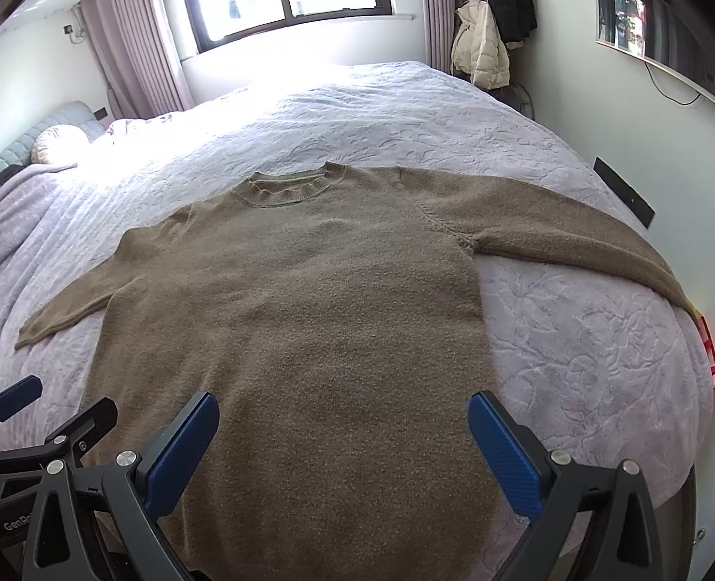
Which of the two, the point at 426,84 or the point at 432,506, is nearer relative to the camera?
the point at 432,506

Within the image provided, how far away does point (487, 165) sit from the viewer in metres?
0.37

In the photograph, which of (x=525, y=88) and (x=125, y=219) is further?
(x=525, y=88)

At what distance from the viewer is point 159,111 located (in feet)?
4.98

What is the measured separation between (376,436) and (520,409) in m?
0.10

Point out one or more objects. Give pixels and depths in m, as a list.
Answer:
- olive-brown knit sweater (297,328): 0.236 m
- pale lilac quilted cover (592,366): 0.170 m

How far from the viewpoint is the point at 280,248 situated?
31.4 cm

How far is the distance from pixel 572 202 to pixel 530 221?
85 mm

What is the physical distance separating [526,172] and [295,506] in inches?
17.50

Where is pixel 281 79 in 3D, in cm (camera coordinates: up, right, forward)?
(104.4, -35.3, 115.5)

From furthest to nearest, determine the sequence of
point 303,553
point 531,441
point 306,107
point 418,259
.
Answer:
point 306,107 → point 418,259 → point 303,553 → point 531,441

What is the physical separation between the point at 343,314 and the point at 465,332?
98mm

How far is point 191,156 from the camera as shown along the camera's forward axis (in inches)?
24.16

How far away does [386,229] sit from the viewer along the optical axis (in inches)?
12.17

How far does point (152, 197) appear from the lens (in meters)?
0.51

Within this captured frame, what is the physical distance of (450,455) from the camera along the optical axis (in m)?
0.16

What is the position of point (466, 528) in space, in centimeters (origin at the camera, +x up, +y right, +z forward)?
(-14.2, 6.9, 12.8)

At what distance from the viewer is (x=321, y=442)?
177mm
